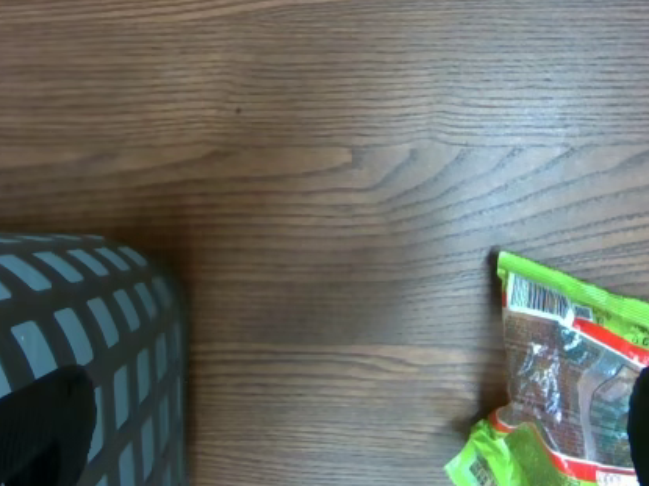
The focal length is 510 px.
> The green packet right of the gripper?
Yes
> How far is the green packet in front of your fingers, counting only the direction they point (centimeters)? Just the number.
11.5
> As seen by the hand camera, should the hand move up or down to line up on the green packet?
down
